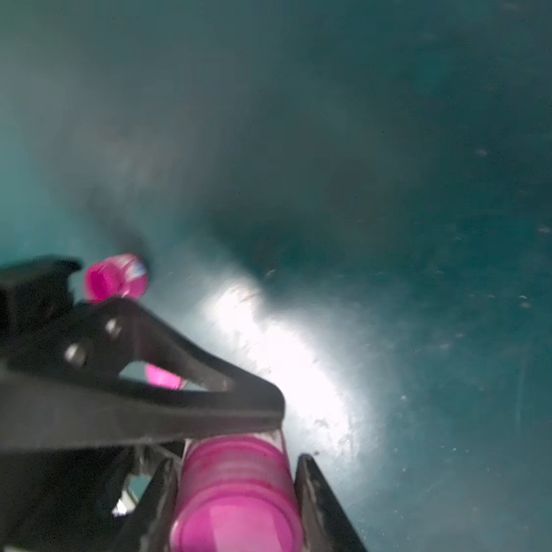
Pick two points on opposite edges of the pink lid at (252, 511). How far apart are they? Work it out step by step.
Physical size ≈ 2.9 cm
Edges: (175, 520), (298, 507)
Size in the image = √((298 − 175)² + (520 − 507)²) = 124 px
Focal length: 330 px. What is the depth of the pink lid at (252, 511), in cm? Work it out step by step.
Distance from the camera = focal length × physical size ÷ size in the image = 330 × 2.9 ÷ 124 = 7.7 cm
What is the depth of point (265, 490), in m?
0.077
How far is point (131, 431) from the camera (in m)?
0.089
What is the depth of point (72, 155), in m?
0.271
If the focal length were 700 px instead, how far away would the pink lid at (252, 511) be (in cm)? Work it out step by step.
Distance from the camera = focal length × physical size ÷ size in the image = 700 × 2.9 ÷ 124 = 16.4 cm
